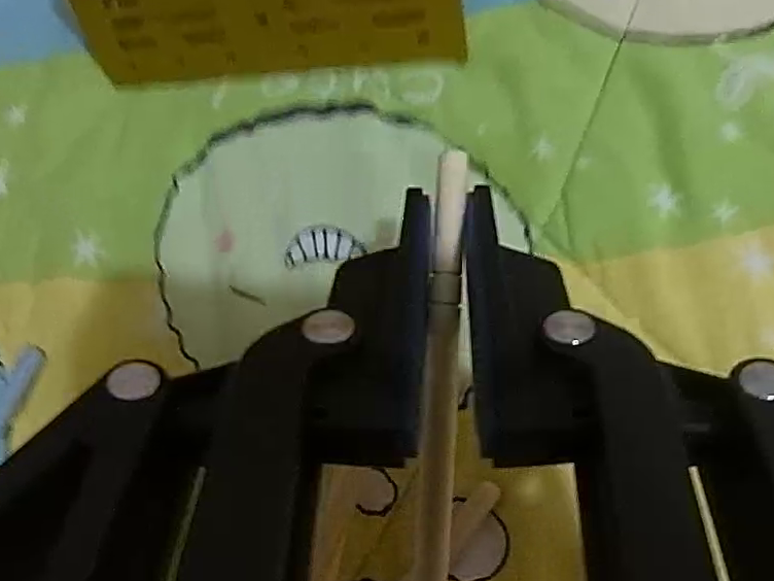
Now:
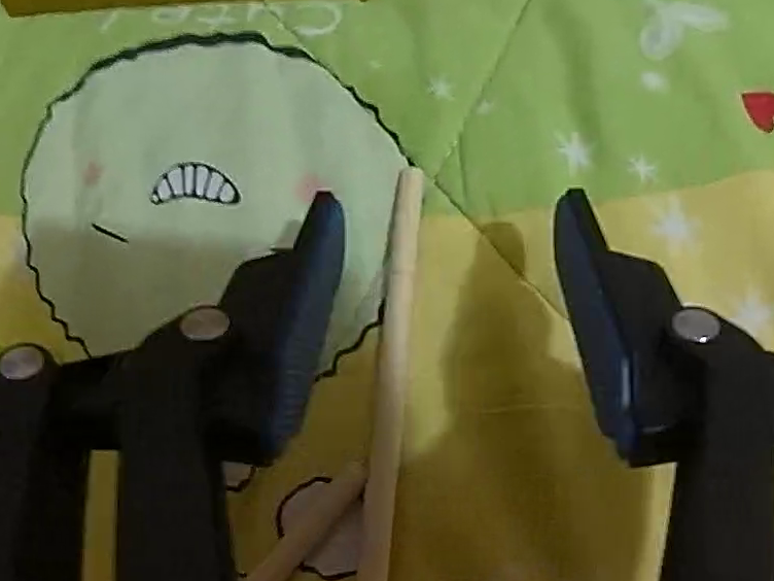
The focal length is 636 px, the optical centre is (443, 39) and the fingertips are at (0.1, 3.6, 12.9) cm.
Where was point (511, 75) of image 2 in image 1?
[603, 133]
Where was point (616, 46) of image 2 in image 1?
[696, 101]
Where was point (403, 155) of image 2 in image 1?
[514, 210]
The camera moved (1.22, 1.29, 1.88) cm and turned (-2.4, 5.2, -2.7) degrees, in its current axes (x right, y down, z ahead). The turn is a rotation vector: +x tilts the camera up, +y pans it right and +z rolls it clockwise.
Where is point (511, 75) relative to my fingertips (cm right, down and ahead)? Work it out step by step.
Same point in image 1: (603, 133)
Lens distortion: too large to triangulate
Estimated depth ≈ 18.2 cm
Right of the camera = (x - centre x) * depth / focal length = (511 - 443) * 18.2 / 636 = 1.9 cm
Down from the camera = (y - centre y) * depth / focal length = (75 - 39) * 18.2 / 636 = 1.0 cm
From the fingertips = (right, down, depth) - fingertips = (1.9, 1.0, 18.2) - (0.1, 3.6, 12.9) = (1.8, -2.6, 5.3) cm
Would the fingertips close on that exact spot? no
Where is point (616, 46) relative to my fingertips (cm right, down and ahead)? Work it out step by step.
Same point in image 1: (696, 101)
Lens distortion: too large to triangulate
Estimated depth ≈ 18.7 cm
Right of the camera = (x - centre x) * depth / focal length = (616 - 443) * 18.7 / 636 = 5.1 cm
Down from the camera = (y - centre y) * depth / focal length = (46 - 39) * 18.7 / 636 = 0.2 cm
From the fingertips = (right, down, depth) - fingertips = (5.1, 0.2, 18.7) - (0.1, 3.6, 12.9) = (5.0, -3.4, 5.8) cm
Would the fingertips close on that exact spot? no
